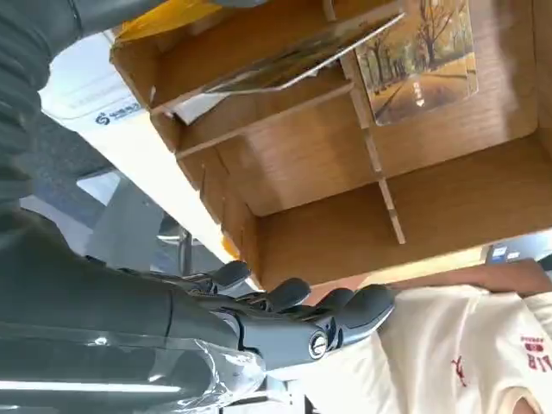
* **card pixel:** <420, 56>
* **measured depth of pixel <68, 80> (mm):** 229
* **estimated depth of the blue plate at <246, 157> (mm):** not found
